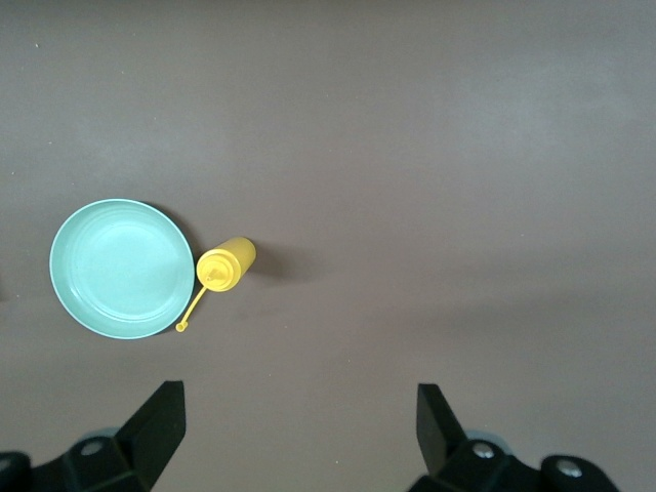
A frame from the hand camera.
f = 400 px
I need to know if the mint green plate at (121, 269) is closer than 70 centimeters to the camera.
Yes

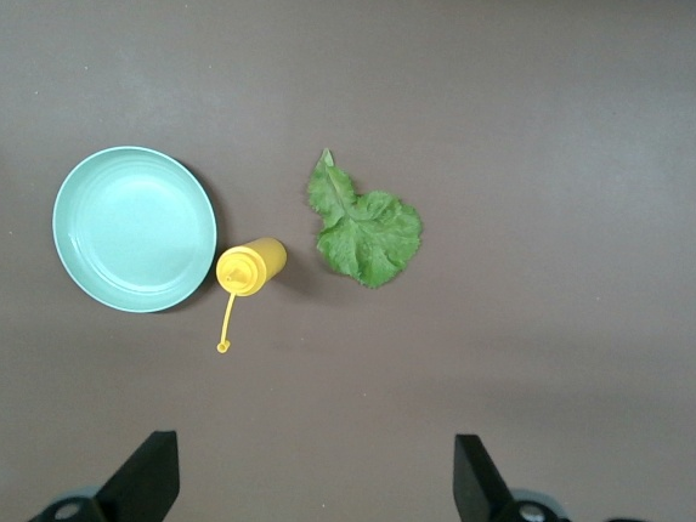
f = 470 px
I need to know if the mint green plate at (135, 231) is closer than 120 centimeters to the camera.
Yes

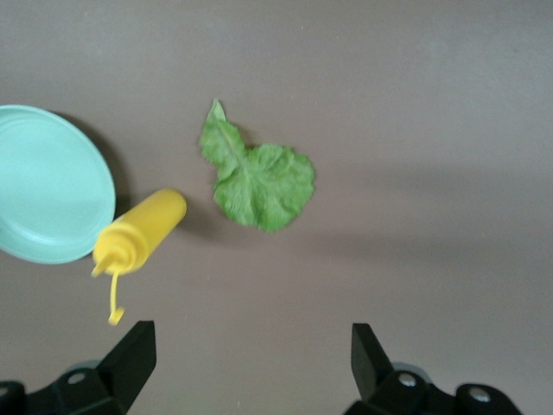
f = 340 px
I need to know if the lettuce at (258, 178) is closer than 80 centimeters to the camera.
Yes

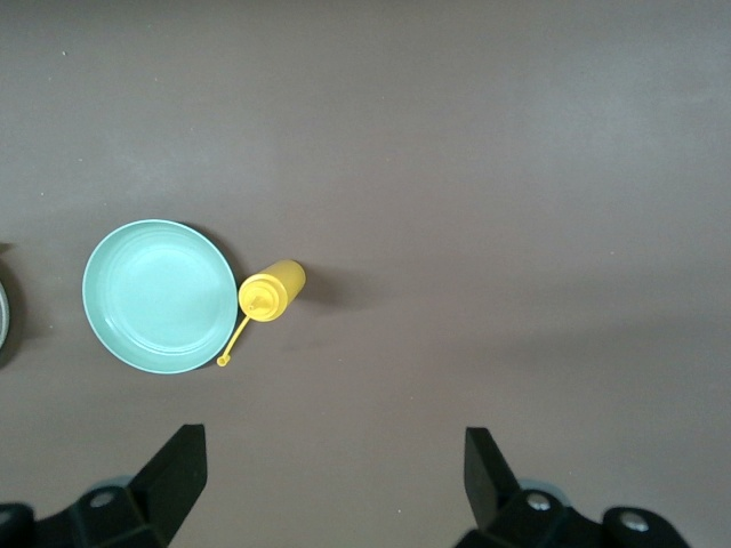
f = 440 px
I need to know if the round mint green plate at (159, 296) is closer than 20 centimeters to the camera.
No

